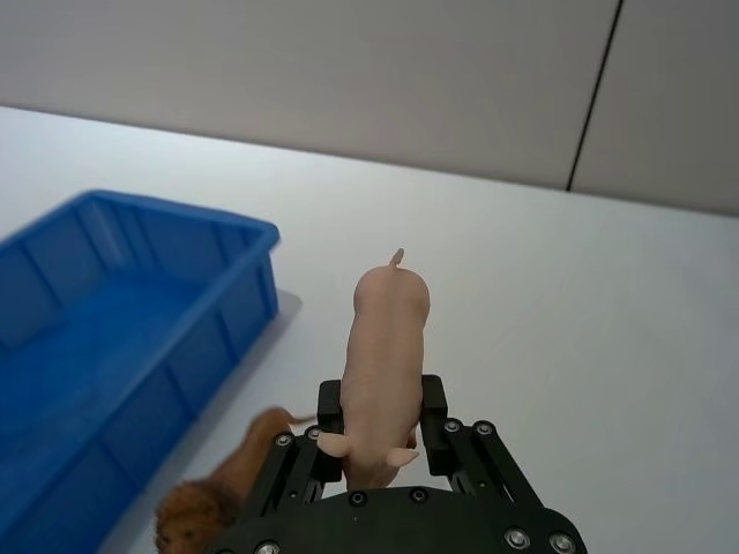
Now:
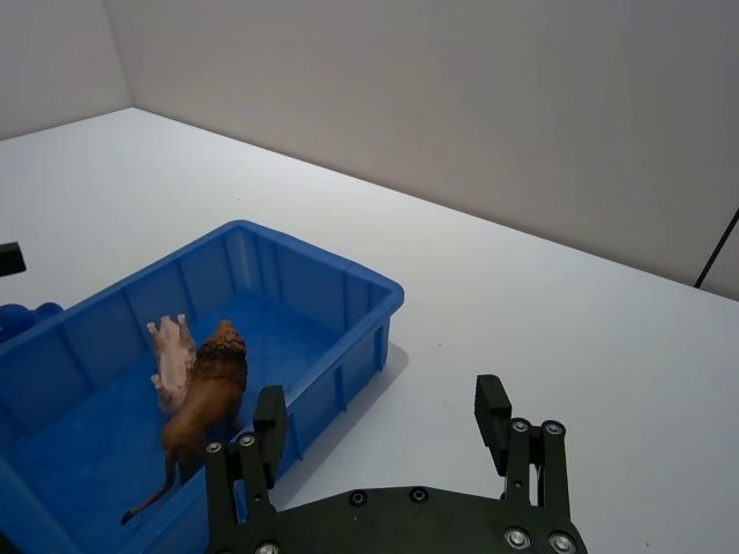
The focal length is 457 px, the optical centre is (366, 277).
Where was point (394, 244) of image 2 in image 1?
[276, 197]
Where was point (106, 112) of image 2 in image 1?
out of view
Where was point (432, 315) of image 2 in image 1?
[322, 257]
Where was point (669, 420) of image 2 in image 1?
[551, 308]
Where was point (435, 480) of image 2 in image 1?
hidden
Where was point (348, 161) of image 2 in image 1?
[218, 124]
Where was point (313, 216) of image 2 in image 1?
[188, 184]
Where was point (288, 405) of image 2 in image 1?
[159, 360]
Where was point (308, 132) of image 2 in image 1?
[170, 99]
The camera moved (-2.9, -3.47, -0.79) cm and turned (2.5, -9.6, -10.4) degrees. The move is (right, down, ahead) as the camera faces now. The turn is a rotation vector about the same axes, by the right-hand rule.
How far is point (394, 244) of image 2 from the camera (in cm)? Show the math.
Same point in image 1: (276, 197)
Lens distortion: small
With the camera's turn undone = (276, 197) rotated by (-2.5, 9.6, 10.4) degrees = (367, 211)
Shift in y = 211 - 244 = -33 px
Pixels from centre = 211 - 277 = -66 px
Depth = (focal length * move down - pixels from centre * move ahead) / shift = (457 * (-3.47) - (-66) * (-0.79)) / (-33) = (-1585.79 - 52.14) / (-33) = -1637.93 / (-33) = 49.6 cm
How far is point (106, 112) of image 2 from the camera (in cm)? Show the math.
Same point in image 1: out of view, so can't triangulate
Estimated depth ~ 82.2 cm
